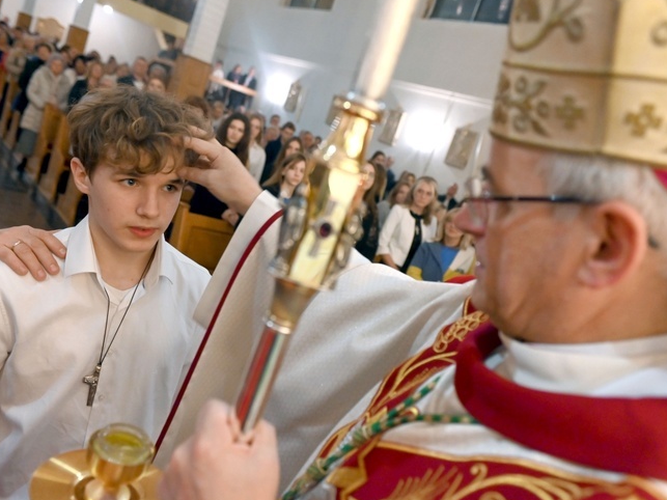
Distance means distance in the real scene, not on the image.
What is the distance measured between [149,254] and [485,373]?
1.26 m

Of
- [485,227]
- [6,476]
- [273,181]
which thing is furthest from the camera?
[273,181]

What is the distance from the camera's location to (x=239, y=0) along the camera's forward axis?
1893 centimetres

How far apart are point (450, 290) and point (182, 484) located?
83 cm

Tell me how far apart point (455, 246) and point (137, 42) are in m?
18.2

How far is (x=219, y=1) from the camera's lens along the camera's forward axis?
12124mm

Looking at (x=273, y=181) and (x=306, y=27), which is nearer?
(x=273, y=181)

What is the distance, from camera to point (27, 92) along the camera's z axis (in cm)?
812

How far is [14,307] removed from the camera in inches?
65.7

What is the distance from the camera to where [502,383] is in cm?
95

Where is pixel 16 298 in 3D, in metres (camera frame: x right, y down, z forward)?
(-0.80, 0.12, 1.68)

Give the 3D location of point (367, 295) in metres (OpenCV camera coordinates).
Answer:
(0.08, 0.11, 1.61)

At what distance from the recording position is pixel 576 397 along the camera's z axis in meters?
0.90

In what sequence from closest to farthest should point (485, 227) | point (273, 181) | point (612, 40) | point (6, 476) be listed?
point (612, 40) → point (485, 227) → point (6, 476) → point (273, 181)

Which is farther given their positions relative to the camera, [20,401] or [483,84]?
[483,84]

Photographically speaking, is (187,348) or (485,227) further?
(187,348)

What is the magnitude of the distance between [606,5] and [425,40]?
43.2ft

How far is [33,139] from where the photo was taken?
8.03 m

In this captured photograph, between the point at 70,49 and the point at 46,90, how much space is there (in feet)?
8.89

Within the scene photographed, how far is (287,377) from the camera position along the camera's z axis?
1566 mm

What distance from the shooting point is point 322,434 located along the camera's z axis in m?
1.56

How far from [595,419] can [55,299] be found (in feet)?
4.59

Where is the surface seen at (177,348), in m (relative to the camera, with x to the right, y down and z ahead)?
(-0.46, 0.29, 1.96)
